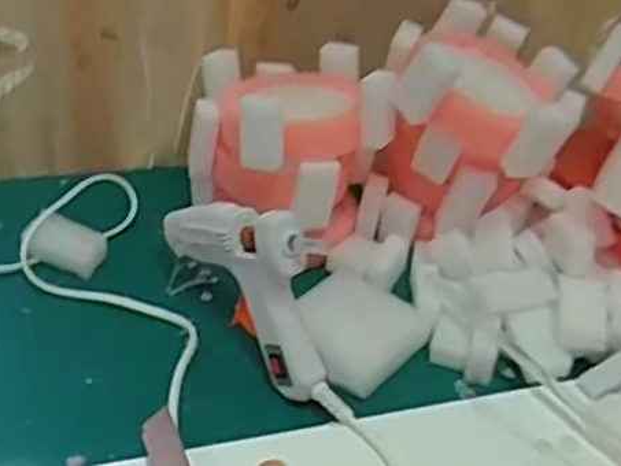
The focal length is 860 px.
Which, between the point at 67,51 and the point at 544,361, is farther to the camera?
the point at 67,51

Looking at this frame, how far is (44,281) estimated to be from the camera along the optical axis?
54.4 centimetres

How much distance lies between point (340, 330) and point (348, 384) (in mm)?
41

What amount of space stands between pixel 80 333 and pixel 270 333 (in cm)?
12.2

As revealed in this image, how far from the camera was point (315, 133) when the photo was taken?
0.56 meters

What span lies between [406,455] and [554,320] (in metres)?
0.14

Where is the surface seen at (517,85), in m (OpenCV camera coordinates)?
(0.138, -0.098, 0.577)

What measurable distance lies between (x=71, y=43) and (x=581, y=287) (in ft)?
1.45

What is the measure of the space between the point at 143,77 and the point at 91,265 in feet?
0.52

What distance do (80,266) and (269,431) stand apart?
0.18m

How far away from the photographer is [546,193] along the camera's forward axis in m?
0.59

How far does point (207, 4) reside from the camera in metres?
0.61

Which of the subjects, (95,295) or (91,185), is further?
(91,185)

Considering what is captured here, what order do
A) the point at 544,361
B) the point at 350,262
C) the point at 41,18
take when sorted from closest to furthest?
the point at 544,361 < the point at 350,262 < the point at 41,18

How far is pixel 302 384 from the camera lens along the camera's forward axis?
19.05 inches

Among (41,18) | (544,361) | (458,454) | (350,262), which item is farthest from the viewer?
(41,18)

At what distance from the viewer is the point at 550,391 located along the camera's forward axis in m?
0.50

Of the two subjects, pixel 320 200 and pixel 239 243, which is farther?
pixel 320 200

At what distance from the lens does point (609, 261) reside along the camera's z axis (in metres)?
0.57

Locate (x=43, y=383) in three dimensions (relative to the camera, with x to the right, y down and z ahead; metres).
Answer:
(-0.155, 0.087, 0.490)

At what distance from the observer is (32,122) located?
0.74 m

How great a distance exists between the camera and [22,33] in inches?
28.03

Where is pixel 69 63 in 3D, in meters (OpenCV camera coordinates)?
(-0.201, -0.141, 0.709)
